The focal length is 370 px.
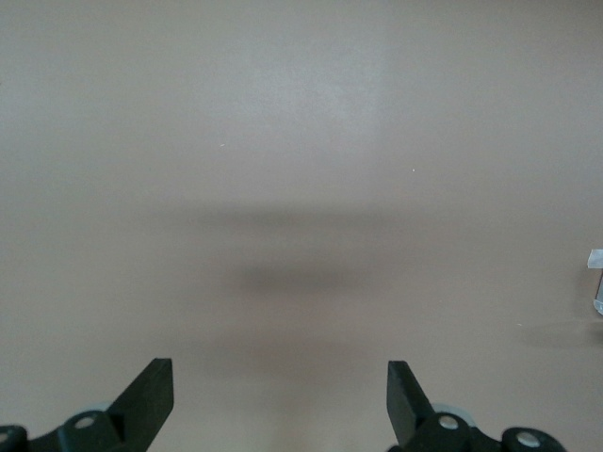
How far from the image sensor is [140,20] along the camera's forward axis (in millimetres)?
478

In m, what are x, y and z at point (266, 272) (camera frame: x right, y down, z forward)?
(-0.059, 0.066, 0.564)

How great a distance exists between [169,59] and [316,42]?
0.199m

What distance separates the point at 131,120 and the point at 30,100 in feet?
0.459

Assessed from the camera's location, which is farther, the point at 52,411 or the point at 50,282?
the point at 52,411

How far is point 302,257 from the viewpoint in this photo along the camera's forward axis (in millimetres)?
558

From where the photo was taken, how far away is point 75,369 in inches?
23.83

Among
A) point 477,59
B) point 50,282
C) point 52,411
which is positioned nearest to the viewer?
point 477,59

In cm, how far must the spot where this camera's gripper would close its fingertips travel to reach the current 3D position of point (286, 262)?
39.6

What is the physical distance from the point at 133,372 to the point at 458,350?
54.0 cm

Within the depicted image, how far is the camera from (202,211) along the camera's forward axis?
54.1 centimetres

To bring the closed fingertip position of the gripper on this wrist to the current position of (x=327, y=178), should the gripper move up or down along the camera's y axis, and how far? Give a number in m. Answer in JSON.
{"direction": "up", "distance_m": 0.137}

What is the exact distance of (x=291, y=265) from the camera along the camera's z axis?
56.1cm

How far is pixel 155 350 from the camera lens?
596 millimetres

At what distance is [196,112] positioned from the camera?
1.663 ft

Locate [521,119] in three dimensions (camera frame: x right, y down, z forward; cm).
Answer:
(30.5, -15.6, 50.9)

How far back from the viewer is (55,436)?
10.4cm

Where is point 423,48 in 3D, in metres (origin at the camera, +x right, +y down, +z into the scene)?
(0.160, -0.244, 0.487)

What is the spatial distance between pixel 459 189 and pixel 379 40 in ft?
0.777

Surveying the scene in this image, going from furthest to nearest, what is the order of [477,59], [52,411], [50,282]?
[52,411]
[50,282]
[477,59]

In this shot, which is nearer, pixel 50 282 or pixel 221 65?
pixel 221 65

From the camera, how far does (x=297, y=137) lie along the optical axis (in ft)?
1.690

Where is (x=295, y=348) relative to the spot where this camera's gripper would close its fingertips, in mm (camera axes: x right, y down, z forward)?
(-4, 132, 432)

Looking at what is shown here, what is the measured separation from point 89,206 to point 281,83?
1.099 feet

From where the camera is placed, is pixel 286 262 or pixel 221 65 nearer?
pixel 221 65

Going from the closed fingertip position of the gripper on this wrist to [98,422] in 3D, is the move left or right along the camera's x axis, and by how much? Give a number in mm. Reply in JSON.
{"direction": "left", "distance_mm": 49}

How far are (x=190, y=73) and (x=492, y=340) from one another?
61.5cm
